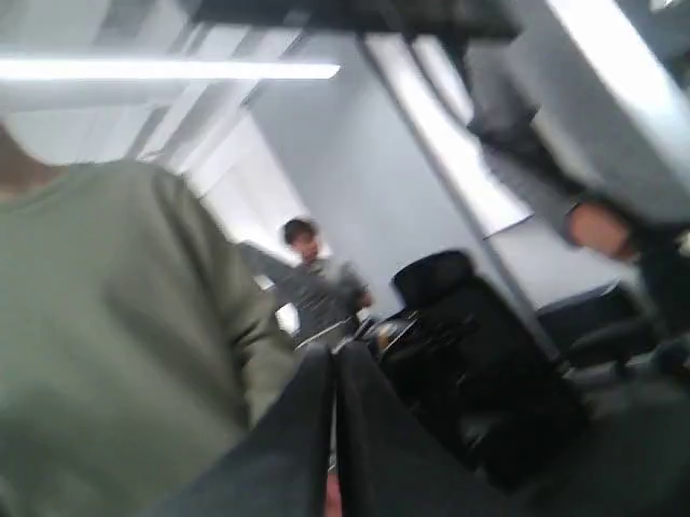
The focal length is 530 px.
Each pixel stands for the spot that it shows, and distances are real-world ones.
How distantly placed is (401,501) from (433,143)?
9.483 feet

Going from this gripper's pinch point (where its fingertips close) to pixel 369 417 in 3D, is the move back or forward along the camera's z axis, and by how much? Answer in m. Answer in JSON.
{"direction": "back", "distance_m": 0.036}

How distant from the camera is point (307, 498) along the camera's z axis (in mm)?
62

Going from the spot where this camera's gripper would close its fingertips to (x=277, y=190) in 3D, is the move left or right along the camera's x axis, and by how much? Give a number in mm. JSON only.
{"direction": "left", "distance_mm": 437}

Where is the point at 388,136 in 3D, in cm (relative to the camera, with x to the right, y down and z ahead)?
(25.6, -56.5, 300.8)

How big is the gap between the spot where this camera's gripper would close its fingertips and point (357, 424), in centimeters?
3.6

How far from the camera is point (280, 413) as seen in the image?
8.5 cm

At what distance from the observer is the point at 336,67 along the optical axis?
10.205 feet

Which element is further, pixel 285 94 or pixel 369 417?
pixel 285 94

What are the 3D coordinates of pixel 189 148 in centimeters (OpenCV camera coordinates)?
(-112.8, -64.3, 390.1)

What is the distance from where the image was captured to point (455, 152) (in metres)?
2.805

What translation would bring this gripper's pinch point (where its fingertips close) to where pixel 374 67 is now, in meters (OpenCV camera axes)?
(0.175, -0.974, 2.855)

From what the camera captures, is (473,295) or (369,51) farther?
(369,51)

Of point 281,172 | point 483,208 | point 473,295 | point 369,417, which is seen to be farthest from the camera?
point 281,172

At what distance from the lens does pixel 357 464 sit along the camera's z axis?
7.5cm

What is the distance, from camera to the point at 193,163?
3927mm

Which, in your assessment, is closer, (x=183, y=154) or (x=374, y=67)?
(x=374, y=67)

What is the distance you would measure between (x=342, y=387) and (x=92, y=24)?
9.636ft

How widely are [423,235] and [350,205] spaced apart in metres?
0.502

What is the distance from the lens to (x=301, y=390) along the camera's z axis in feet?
0.303

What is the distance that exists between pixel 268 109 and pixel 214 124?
1.768 feet

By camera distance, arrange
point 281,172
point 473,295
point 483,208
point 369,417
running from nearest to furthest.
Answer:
point 369,417, point 473,295, point 483,208, point 281,172

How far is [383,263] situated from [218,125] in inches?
60.79

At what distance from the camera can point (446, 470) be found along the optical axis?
71mm

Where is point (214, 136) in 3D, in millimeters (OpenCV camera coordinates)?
(-913, -705, 3762)

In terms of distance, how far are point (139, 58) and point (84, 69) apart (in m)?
0.274

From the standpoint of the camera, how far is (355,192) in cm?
321.2
